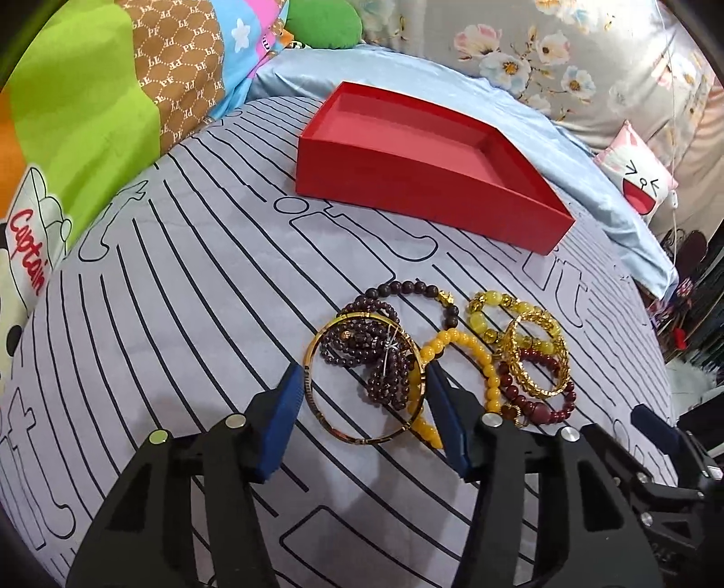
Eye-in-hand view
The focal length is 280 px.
depth from camera for the point at [368, 283]
(A) 3.7 in
(B) 6.5 in
(C) 11.3 in

B

What distance separates the point at [254, 189] from the point at [368, 283]?
(A) 2.2 in
(B) 4.7 in
(C) 9.8 in

B

the point at [312, 363] vs the point at [569, 234], which is further away
(A) the point at [569, 234]
(B) the point at [312, 363]

A

Of the point at [550, 420] and the point at [254, 189], which sits deeper in the scene?
(A) the point at [254, 189]
(B) the point at [550, 420]

A

Could you estimate how far the point at [519, 260] is from the camera?
(A) 4.5 in
(B) 8.4 in

B

How far are the point at [550, 420] and the point at [522, 300] from each other?
(A) 6.7 in
(B) 3.7 in

B

How far would I have to move to get from the point at [569, 234] to the point at [312, 363] in a straight line?
(A) 23.0 in
(B) 13.9 in
(C) 8.4 in

B

Give me the depth of the point at [522, 300].
(A) 4.2 in
(B) 7.4 in

B

